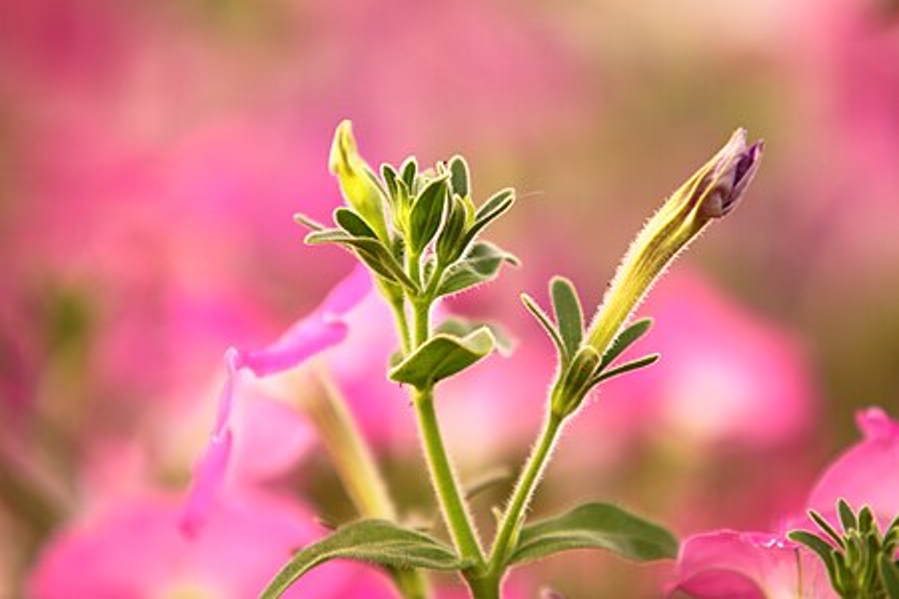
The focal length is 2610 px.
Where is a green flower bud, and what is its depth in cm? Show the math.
Location: (674, 232)
Edges: (588, 344), (756, 142)
Size in the image = sqrt((756 - 588)^2 + (344 - 142)^2) = 263 px
Actual size: about 3.7 cm
Depth = focal length * actual size / size in the image = 2610 * 3.7 / 263 = 36.7 cm
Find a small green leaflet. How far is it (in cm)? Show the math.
Location: (596, 536)
Edges: (520, 538), (672, 536)
Size in the image = sqrt((672 - 520)^2 + (538 - 536)^2) = 152 px
Actual size: about 2.2 cm
Depth = focal length * actual size / size in the image = 2610 * 2.2 / 152 = 37.8 cm
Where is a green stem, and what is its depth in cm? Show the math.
Location: (446, 480)
Edges: (416, 390), (476, 568)
Size in the image = sqrt((476 - 416)^2 + (568 - 390)^2) = 188 px
Actual size: about 2.6 cm
Depth = focal length * actual size / size in the image = 2610 * 2.6 / 188 = 36.1 cm
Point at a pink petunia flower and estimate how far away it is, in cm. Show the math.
Location: (264, 366)
Edges: (182, 530), (358, 268)
Size in the image = sqrt((358 - 182)^2 + (530 - 268)^2) = 316 px
Actual size: about 4.8 cm
Depth = focal length * actual size / size in the image = 2610 * 4.8 / 316 = 39.6 cm
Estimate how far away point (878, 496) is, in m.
0.377
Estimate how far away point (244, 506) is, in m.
0.454
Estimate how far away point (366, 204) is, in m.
0.367
